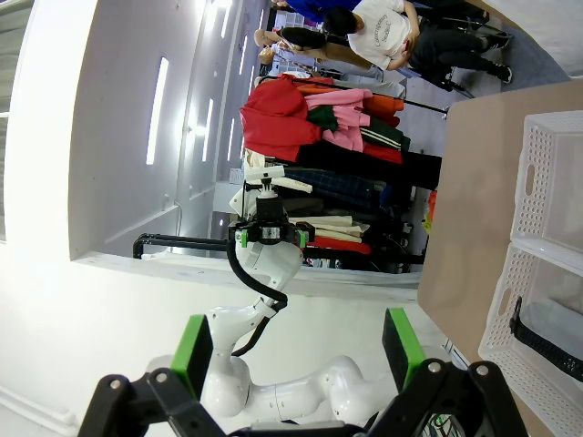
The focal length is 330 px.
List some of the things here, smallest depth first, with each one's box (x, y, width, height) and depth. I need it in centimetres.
- white plastic basket: [511, 111, 72, 164]; 44.6 cm
- white plastic basket: [478, 244, 105, 193]; 48.0 cm
- pink sweatshirt: [305, 88, 68, 64]; 173.6 cm
- red hoodie: [240, 79, 82, 83]; 175.0 cm

